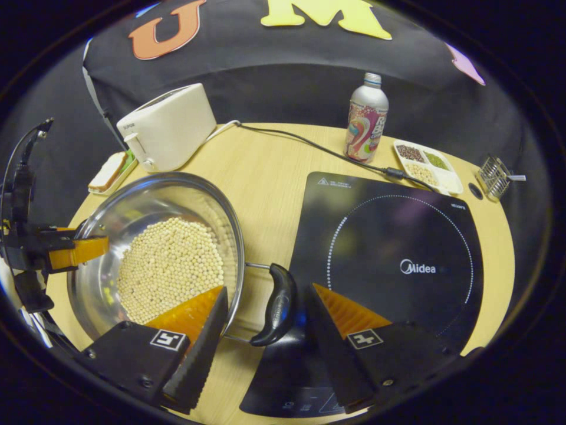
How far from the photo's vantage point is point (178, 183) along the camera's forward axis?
196 mm

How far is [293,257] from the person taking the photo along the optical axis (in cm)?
19.0

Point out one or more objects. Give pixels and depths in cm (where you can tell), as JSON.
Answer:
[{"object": "beans", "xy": [168, 265], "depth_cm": 19.2}, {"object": "divided dish", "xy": [428, 165]}, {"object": "small wire rack", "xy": [493, 176]}, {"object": "drink bottle", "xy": [366, 118], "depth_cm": 25.5}, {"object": "black induction cooktop", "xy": [392, 236], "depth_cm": 18.7}]

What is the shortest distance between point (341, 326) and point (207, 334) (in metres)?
0.071

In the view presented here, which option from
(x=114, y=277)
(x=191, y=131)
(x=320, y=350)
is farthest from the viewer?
(x=191, y=131)

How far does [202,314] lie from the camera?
0.092 m

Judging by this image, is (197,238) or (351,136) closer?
(197,238)

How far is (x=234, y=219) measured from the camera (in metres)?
0.153

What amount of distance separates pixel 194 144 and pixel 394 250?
0.418m

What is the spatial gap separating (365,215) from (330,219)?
0.144 ft

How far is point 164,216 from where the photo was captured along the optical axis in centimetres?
22.3

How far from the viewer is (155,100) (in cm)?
27.4

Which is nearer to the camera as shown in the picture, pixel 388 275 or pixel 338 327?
pixel 338 327

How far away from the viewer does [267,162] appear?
1.124 feet

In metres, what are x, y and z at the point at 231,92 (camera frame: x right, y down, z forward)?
(-0.137, -0.395, 0.432)

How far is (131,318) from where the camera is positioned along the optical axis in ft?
0.467

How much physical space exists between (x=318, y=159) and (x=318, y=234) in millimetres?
201

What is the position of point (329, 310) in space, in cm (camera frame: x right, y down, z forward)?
(3.0, 6.8, 10.1)
